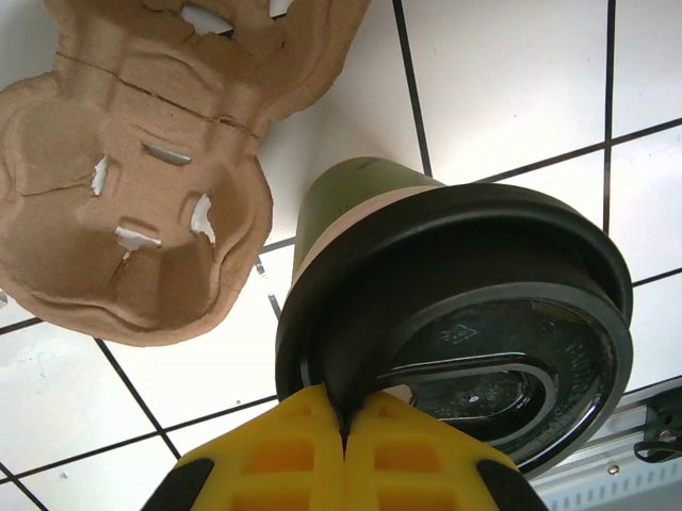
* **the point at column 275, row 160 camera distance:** 20.5 cm.
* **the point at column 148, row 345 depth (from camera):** 18.9 cm.
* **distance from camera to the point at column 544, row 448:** 10.6 cm.
